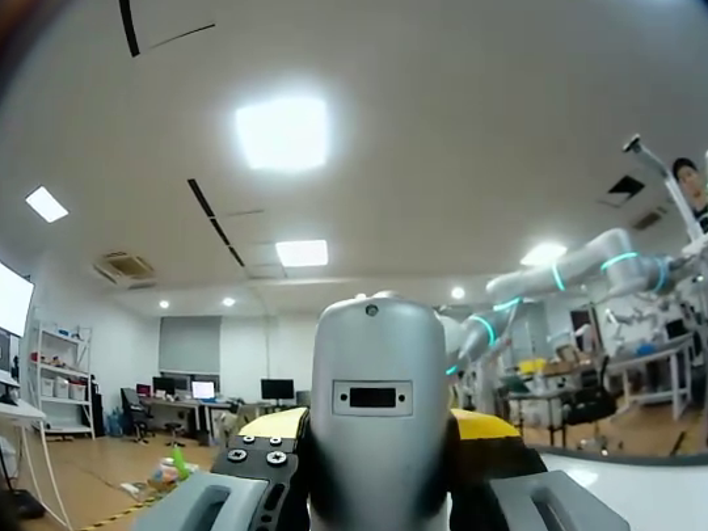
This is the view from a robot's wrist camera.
Q: I'd like the distance from the camera to point (211, 358). Answer in metres. Roughly is fine. Answer in JSON.
A: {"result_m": 4.4}
Q: Tell me the distance from the camera to point (564, 189). Answer in metres. Roughly is fine. Answer in JSON.
A: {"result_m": 2.3}
Q: Now find how far the probe at (374, 494) is from point (564, 189). Answer in metres. Roughly is fine. Answer in JSON.
A: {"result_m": 3.3}
